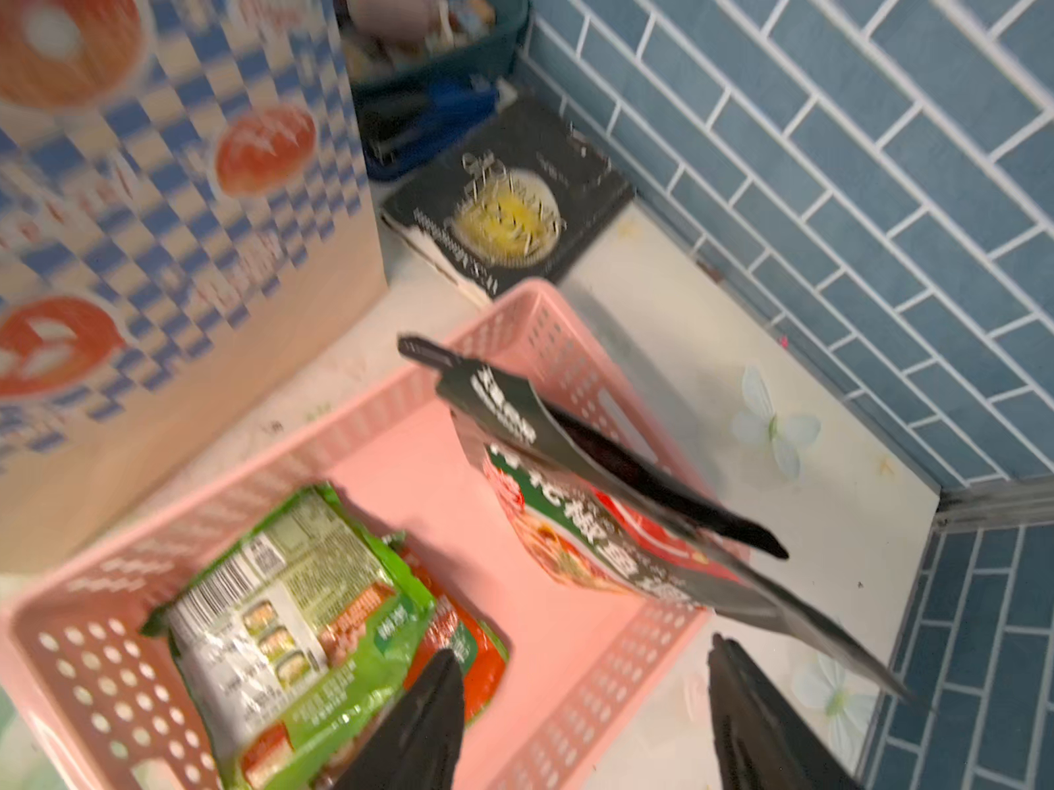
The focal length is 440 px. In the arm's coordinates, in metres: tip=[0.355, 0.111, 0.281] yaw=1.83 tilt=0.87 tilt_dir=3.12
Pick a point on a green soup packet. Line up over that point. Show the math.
Green soup packet: at (295, 627)
Going straight down, the gripper lands at: (466, 609)
Gap right in the picture ≈ -0.108 m
Gap up in the picture ≈ -0.009 m
Picture right, in the arm's axes = (cos(yaw), sin(yaw)) = (cos(1.83), sin(1.83)) = (-0.256, 0.967)
Picture up, in the arm's axes = (-sin(yaw), cos(yaw)) = (-0.967, -0.256)
Move = gap right × picture right + gap up × picture up = -0.108 × (-0.256, 0.967) + (-0.009) × (-0.967, -0.256) = (0.036, -0.102) m
Target = tip + move = (0.355, 0.111) + (0.036, -0.102) = (0.391, 0.009) m
Length of the move = √(0.036² + (-0.102)²) = 0.108 m
Lined up already (within 0.02 m)? 0.108 ≥ 0.02, so no
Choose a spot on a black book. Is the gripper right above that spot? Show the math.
Black book: at (510, 204)
Going straight down, the gripper lands at: (466, 609)
Gap right in the picture ≈ 0.011 m
Gap up in the picture ≈ 0.347 m
Picture right, in the arm's axes = (cos(yaw), sin(yaw)) = (cos(1.83), sin(1.83)) = (-0.256, 0.967)
Picture up, in the arm's axes = (-sin(yaw), cos(yaw)) = (-0.967, -0.256)
Move = gap right × picture right + gap up × picture up = 0.011 × (-0.256, 0.967) + 0.347 × (-0.967, -0.256) = (-0.338, -0.078) m
Target = tip + move = (0.355, 0.111) + (-0.338, -0.078) = (0.017, 0.033) m
Length of the move = √((-0.338)² + (-0.078)²) = 0.347 m
Lined up (within 0.02 m)? 0.347 ≥ 0.02, so no
